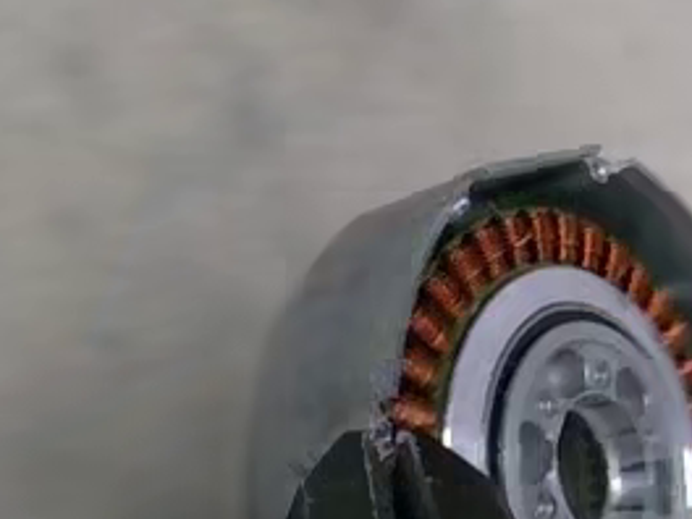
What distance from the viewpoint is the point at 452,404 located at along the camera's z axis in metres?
0.113

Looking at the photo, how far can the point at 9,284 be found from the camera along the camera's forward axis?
0.132m

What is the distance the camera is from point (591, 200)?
14.1cm

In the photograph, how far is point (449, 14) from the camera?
0.204m

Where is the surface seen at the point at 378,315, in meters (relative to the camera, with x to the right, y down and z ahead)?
(0.003, 0.006, 0.112)

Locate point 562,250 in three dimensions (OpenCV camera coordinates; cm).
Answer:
(2.7, -0.1, 13.1)

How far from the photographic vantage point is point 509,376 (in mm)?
119

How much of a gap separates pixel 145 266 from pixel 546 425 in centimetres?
6.0

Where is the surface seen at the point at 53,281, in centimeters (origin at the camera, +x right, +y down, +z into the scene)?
(-3.9, 0.3, 13.6)

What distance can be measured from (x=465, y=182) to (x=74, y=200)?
5.6 centimetres

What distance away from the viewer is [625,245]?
0.143 metres

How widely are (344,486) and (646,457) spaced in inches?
2.44

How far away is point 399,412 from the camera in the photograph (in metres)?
0.109

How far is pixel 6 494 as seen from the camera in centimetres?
12.1

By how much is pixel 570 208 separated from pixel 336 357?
0.143ft

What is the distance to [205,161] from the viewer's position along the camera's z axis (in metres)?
0.159
